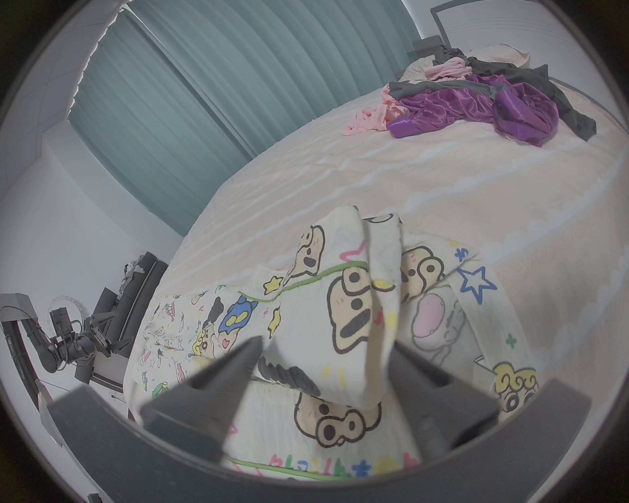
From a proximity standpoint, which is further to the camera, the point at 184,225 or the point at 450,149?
the point at 184,225

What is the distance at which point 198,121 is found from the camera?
1068 mm

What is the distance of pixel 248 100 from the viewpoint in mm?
1006

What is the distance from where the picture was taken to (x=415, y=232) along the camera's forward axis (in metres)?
0.122

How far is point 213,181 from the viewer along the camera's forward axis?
155.4 centimetres

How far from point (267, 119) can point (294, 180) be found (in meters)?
1.272

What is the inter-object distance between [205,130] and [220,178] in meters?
0.501

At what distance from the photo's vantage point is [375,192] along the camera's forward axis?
0.609ft

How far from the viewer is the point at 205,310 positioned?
0.672 feet

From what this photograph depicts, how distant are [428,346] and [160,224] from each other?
271.9 centimetres

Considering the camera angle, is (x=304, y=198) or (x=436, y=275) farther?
(x=304, y=198)

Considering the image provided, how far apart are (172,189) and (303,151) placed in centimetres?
195.9

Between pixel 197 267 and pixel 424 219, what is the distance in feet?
1.507

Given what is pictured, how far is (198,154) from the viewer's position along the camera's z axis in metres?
1.309

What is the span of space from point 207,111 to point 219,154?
0.412 meters

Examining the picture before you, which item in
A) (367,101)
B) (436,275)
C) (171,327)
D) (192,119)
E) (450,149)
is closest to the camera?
(436,275)

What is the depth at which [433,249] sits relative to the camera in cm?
10.6

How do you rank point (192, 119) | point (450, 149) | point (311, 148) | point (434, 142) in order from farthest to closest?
point (192, 119)
point (311, 148)
point (434, 142)
point (450, 149)

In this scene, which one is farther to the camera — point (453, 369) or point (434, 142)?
point (434, 142)

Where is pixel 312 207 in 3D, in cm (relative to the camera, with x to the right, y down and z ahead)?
(-0.3, -6.4, 24.0)

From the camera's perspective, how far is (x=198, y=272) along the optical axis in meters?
0.344

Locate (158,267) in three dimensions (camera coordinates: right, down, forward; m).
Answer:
(-1.885, 0.190, 1.599)

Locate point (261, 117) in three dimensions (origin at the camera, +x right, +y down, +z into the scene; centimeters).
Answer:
(-42.9, -109.4, 112.8)
